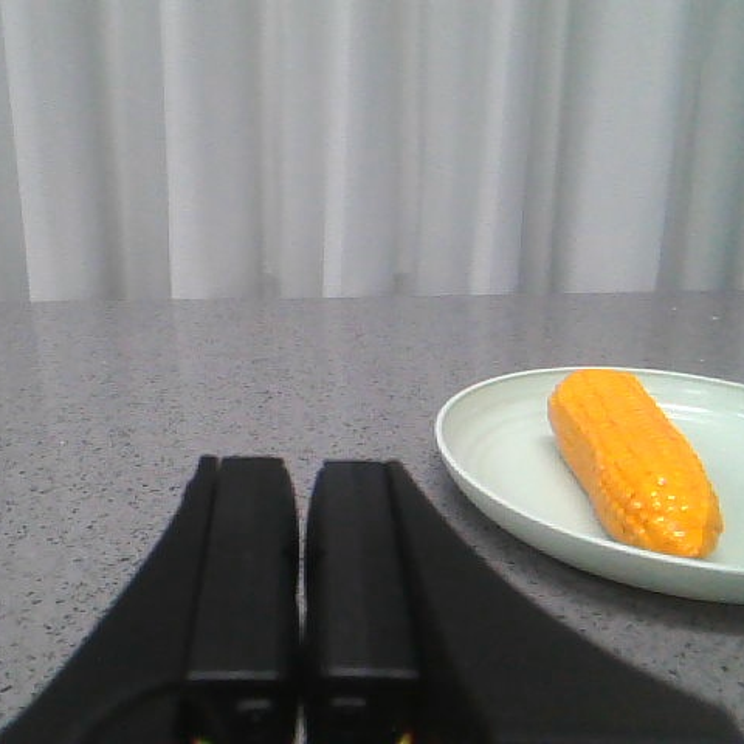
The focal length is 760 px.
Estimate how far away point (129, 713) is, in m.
0.065
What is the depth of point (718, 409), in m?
0.401
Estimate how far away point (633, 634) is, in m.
0.257
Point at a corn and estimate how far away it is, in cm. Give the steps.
Pixel: (636, 465)
Edge pixels: (587, 493), (684, 438)
Size in the image = √((684 - 587)² + (493 - 438)²) = 112 px
True size ≈ 4.6 cm
Distance from the camera = focal length · true size / size in the image = 760 · 4.6 / 112 = 31.2 cm
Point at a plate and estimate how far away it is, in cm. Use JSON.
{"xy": [495, 434], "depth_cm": 39.3}
